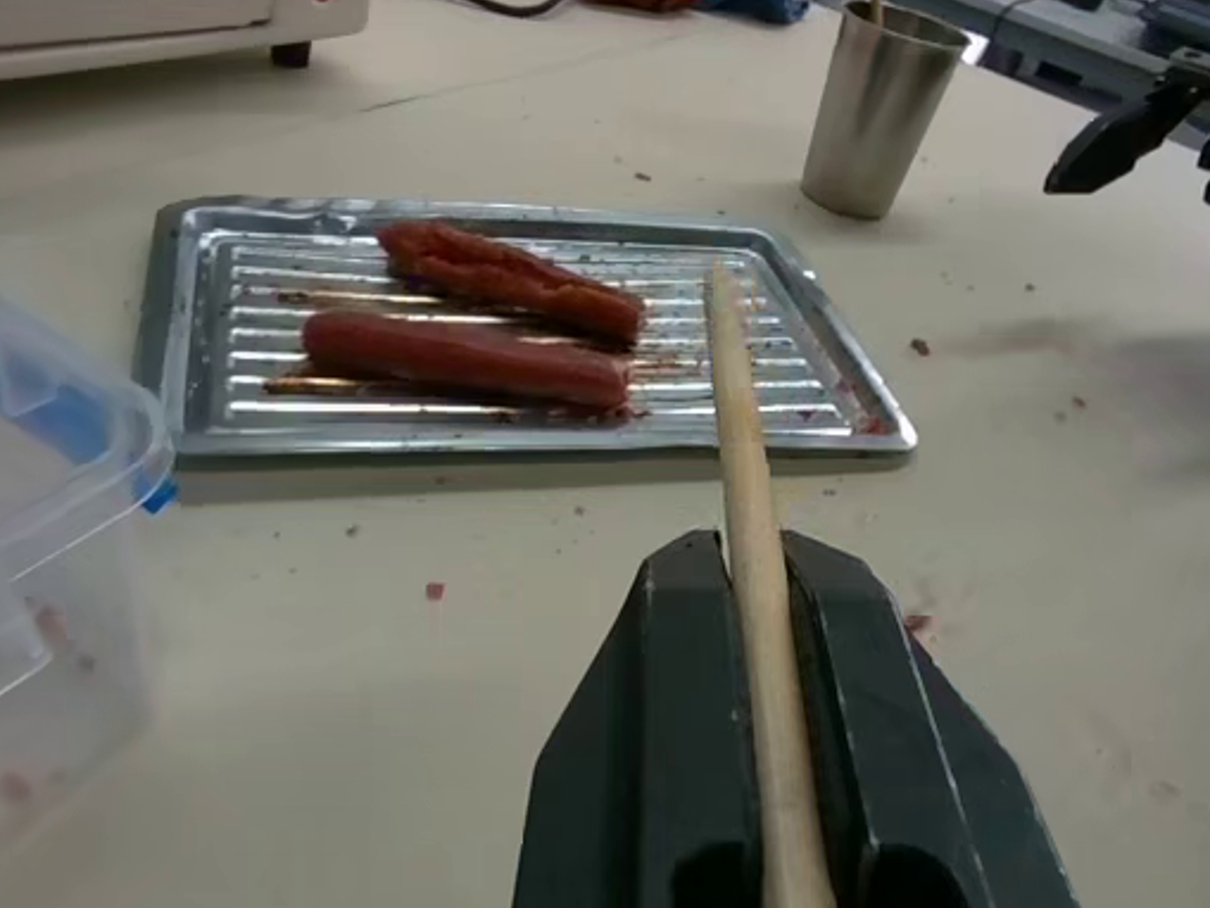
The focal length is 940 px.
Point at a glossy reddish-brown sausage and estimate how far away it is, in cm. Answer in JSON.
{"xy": [350, 341], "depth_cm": 26.4}
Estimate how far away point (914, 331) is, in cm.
38.3
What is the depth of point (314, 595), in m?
0.210
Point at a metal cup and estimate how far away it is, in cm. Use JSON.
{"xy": [890, 74], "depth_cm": 42.3}
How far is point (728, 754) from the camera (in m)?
0.064
